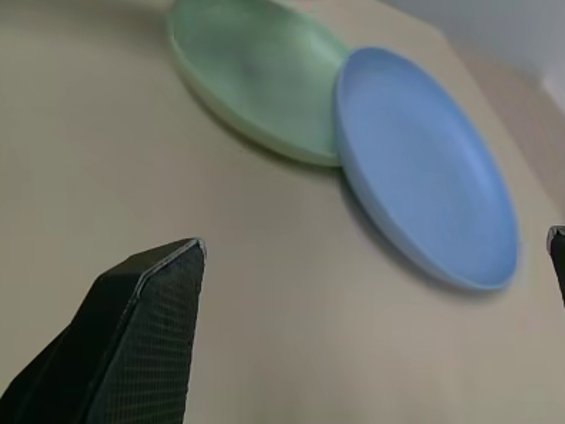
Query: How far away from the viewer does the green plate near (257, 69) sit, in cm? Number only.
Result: 41.4
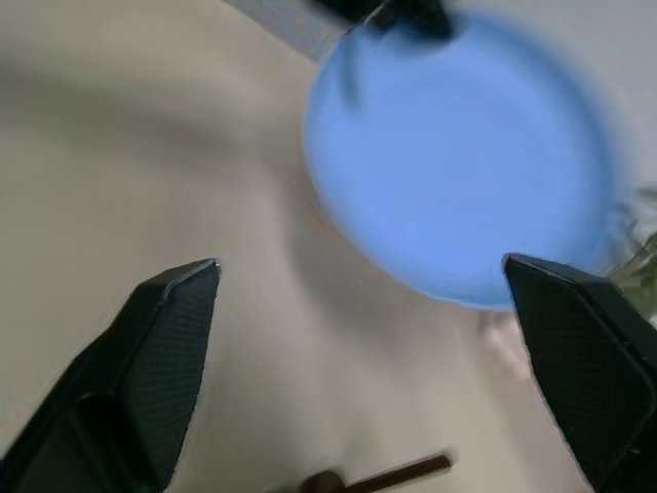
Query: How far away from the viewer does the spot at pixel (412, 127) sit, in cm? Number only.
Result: 25.9
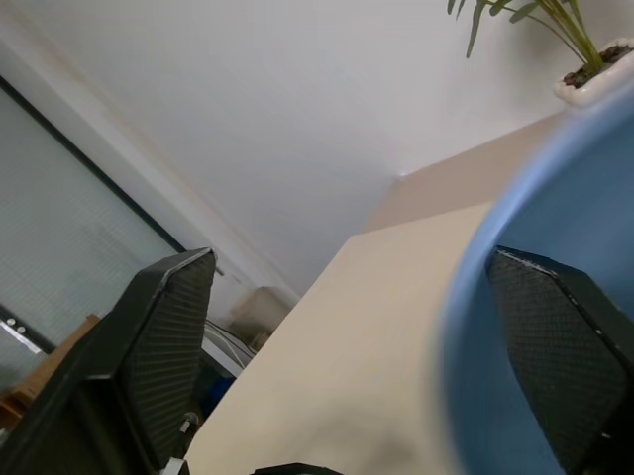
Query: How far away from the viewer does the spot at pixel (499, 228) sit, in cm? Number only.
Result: 9.0
